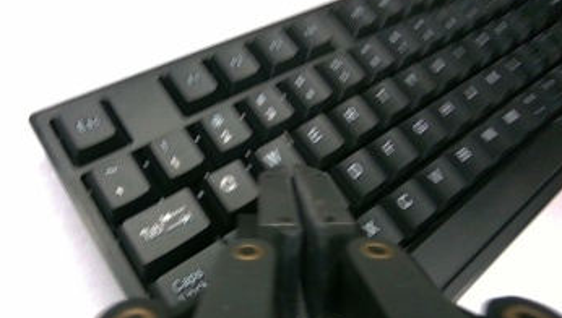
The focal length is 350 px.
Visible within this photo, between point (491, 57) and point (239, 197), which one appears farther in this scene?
point (491, 57)

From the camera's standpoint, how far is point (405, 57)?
161 mm

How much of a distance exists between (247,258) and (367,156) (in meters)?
0.078

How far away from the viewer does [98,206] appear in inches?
4.02

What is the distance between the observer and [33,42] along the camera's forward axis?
139 mm

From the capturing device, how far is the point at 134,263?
97mm

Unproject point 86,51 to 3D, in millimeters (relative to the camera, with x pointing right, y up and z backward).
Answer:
(-81, 45, -144)

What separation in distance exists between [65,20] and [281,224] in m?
0.139

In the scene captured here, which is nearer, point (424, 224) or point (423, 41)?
point (424, 224)

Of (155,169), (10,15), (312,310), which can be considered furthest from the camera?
(10,15)

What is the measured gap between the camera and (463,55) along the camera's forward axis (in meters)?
0.171

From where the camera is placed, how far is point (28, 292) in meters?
0.100

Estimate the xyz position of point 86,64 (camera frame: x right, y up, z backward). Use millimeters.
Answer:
(-80, 39, -141)

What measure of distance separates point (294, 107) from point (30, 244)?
0.332 ft

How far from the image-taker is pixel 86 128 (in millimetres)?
107

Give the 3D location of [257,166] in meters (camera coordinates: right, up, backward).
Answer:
(-0.008, -0.003, -0.118)

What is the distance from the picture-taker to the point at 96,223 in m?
0.099

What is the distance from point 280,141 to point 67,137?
0.223 feet

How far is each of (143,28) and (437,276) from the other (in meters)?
0.154

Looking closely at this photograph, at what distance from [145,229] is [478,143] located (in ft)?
0.439

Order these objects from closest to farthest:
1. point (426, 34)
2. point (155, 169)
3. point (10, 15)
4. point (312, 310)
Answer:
point (312, 310) → point (155, 169) → point (10, 15) → point (426, 34)

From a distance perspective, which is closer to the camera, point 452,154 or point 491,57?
point 452,154

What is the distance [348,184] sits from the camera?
12.5 cm
